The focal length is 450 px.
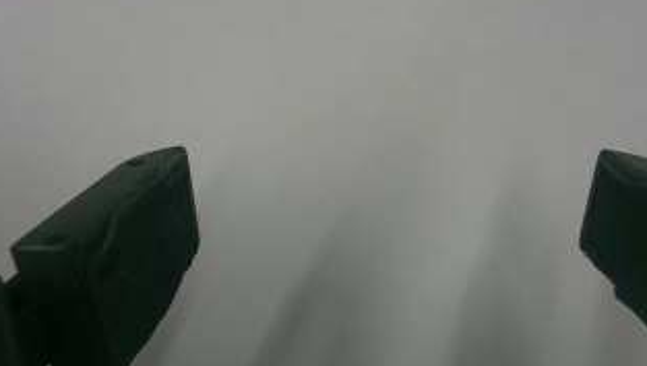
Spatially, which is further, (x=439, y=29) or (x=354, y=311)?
(x=439, y=29)

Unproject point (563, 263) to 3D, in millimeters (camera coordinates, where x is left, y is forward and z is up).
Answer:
(-66, 118, -22)

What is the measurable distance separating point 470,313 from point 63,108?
0.154 m

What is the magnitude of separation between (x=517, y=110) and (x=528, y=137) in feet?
0.037

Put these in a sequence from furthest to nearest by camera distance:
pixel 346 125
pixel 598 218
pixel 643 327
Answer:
pixel 346 125, pixel 643 327, pixel 598 218

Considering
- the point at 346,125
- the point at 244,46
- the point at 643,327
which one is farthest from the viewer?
the point at 244,46

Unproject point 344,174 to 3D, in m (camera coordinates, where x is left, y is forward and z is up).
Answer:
(-0.007, 0.140, 0.003)

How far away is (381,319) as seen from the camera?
11.7 centimetres

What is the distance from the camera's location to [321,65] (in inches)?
6.51

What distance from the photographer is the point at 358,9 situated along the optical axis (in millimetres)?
180

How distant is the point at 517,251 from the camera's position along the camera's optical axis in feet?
0.399

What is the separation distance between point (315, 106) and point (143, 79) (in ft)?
0.217

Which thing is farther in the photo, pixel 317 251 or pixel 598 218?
pixel 317 251

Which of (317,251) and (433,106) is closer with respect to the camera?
(317,251)

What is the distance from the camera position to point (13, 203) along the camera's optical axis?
0.149 metres

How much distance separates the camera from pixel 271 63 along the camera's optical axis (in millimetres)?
169

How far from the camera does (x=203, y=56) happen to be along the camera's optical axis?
174mm

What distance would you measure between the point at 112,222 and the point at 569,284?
0.361 ft

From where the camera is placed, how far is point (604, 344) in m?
0.107

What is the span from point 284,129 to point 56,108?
0.276ft

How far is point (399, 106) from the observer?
15.2 cm

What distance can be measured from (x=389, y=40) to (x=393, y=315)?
0.338 ft

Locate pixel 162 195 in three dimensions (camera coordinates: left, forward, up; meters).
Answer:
(0.029, 0.084, -0.002)
